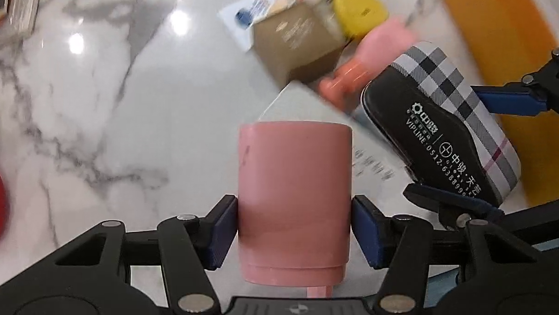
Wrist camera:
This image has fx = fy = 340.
Should a rope on the open orange box at (522, 26) be pulled leftwards to centre it in the frame? Answer: yes
A shout from the camera bounces off each object. Which of the yellow round lid or the pink cylindrical cup sends its echo back quicker? Answer: the pink cylindrical cup
Suppose a sheet of paper hides the photo's right half. Would most of the pink toy be hidden? Answer: yes
To find the pink toy in a copy of this photo rotated 180 degrees, should you look on the right or left? Answer: left
